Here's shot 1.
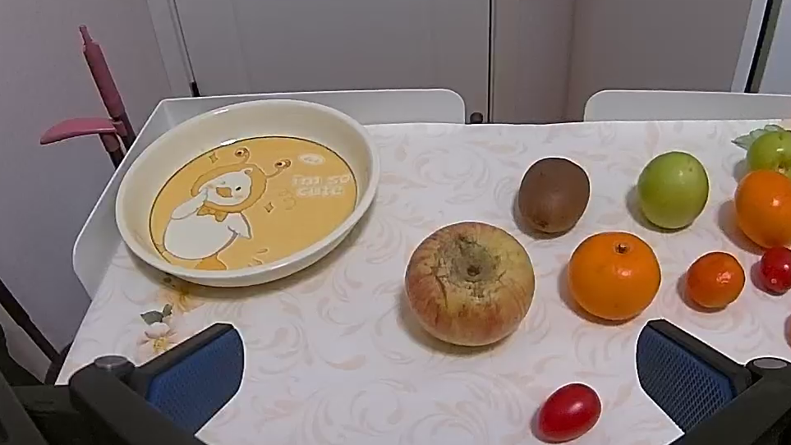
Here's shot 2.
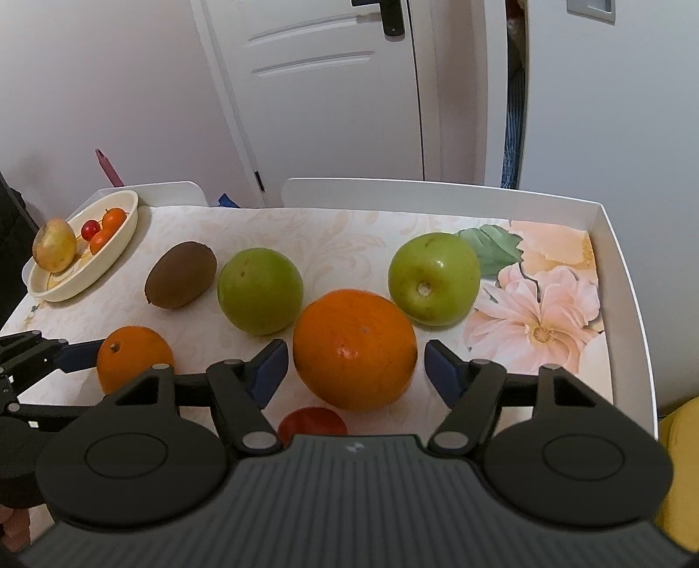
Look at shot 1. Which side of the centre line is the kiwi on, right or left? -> right
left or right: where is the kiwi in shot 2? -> left
